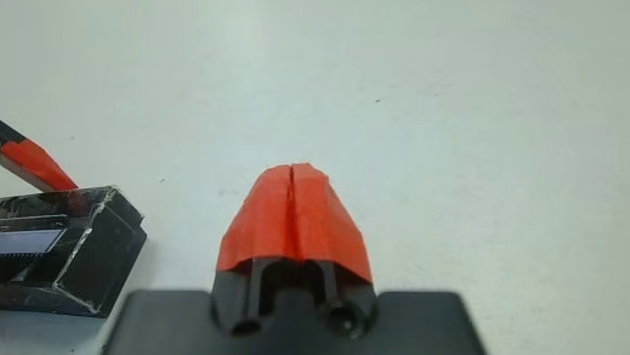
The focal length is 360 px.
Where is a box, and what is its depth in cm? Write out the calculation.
Pixel: (98, 258)
Endpoints: (19, 311), (28, 194)
Apparent size = √((28 − 19)² + (311 − 194)²) = 117 px
Real size ≈ 5.5 cm
Distance = focal length × real size ÷ apparent size = 360 × 5.5 ÷ 117 = 16.9 cm
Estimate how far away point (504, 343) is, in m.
0.133
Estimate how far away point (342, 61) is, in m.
0.283
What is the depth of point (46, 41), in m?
0.423
